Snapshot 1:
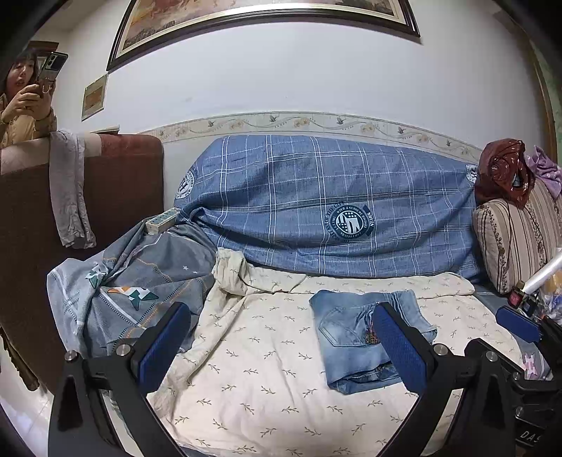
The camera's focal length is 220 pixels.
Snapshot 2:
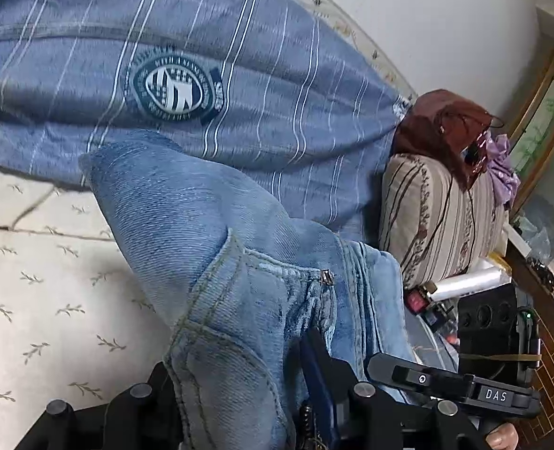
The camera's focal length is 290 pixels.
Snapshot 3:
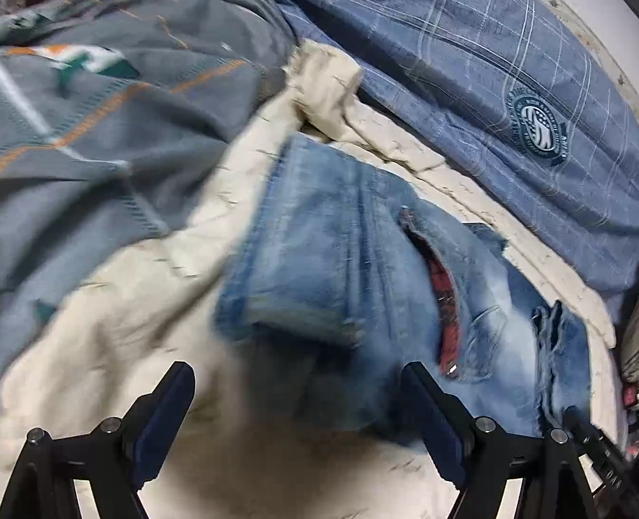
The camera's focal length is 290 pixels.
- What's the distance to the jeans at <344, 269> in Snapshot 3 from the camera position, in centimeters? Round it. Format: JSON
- {"value_cm": 15}
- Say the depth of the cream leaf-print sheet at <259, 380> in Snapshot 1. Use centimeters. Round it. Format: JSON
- {"value_cm": 31}
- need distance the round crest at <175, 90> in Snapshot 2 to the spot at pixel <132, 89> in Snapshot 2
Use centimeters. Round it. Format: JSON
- {"value_cm": 6}
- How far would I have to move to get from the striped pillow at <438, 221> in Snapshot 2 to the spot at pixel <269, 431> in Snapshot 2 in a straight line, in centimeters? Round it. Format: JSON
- {"value_cm": 63}
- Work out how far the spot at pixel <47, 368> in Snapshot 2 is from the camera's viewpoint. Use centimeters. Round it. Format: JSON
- {"value_cm": 14}
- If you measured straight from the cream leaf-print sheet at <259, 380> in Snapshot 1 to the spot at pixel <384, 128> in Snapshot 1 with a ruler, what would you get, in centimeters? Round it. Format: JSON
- {"value_cm": 105}
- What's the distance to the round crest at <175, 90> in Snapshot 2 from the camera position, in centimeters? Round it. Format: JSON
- {"value_cm": 36}
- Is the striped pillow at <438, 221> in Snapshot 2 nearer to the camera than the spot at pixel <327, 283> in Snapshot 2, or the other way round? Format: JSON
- {"value": "spot at pixel <327, 283> in Snapshot 2"}
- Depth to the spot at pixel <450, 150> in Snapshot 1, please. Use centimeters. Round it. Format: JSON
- {"value_cm": 78}
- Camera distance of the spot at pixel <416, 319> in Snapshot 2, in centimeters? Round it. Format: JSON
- {"value_cm": 64}
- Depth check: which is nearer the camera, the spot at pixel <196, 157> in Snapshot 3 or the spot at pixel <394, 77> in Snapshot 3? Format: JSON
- {"value": "spot at pixel <196, 157> in Snapshot 3"}
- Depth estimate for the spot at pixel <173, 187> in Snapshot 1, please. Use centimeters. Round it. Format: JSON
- {"value_cm": 102}
